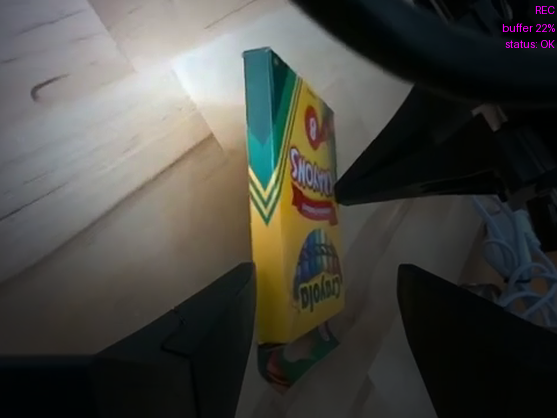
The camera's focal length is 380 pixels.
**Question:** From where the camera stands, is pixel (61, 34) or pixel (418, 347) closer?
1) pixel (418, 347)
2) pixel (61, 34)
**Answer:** 1

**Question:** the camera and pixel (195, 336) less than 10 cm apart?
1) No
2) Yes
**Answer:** 2

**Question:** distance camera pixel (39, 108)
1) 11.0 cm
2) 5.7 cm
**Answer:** 1

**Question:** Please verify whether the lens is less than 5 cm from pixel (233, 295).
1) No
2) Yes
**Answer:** 1

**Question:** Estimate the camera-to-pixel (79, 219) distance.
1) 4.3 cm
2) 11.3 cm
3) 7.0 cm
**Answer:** 2

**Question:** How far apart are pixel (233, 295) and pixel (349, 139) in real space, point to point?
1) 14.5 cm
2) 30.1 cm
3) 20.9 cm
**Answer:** 1

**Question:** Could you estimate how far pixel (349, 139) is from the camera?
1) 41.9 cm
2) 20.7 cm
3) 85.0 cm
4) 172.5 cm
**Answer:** 2

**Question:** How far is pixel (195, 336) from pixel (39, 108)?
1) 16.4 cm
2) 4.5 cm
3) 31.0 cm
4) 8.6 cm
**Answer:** 4

